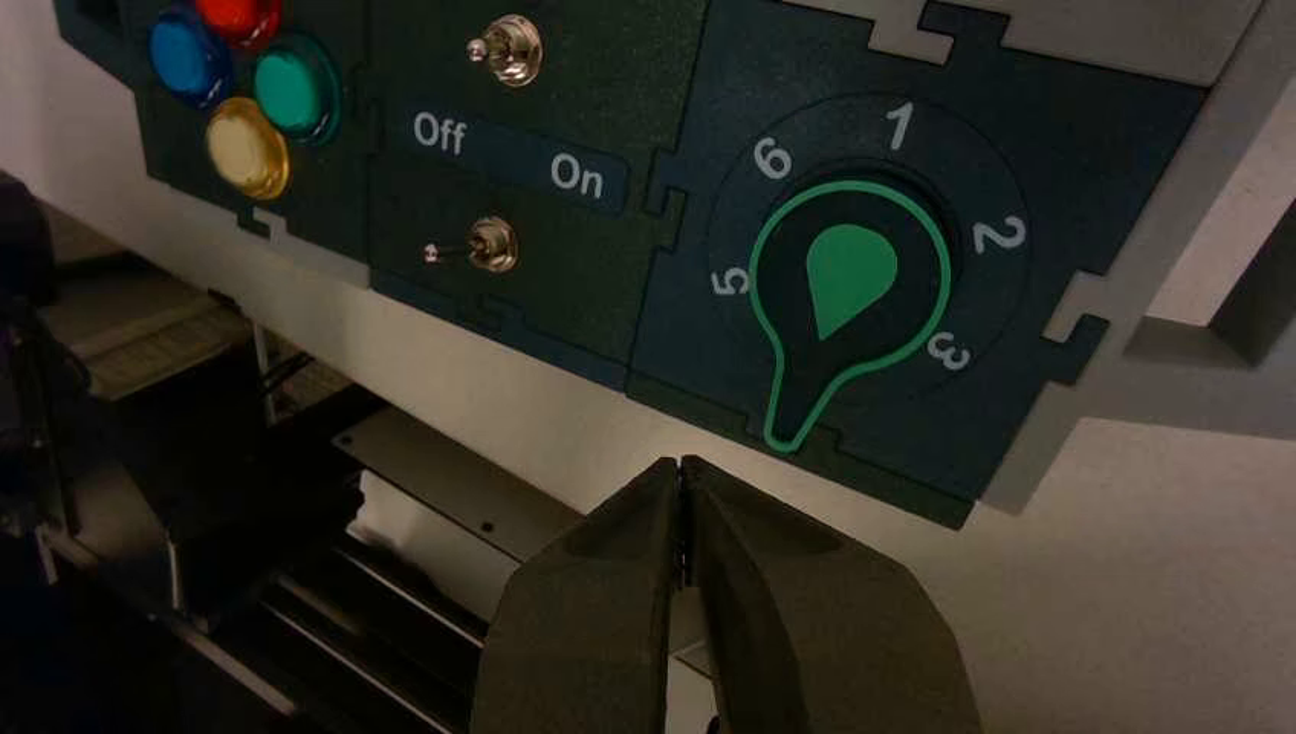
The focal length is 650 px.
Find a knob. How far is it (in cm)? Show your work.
Location: (850, 282)
Opposite edges: (759, 319), (950, 299)
Apparent size = sqrt((950 - 759)**2 + (319 - 299)**2) = 192 px
Real size ~ 3.9 cm
Distance from the camera = focal length * real size / apparent size = 650 * 3.9 / 192 = 13.2 cm
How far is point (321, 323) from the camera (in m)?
0.366
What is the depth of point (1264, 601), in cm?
22.4
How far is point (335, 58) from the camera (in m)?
0.192
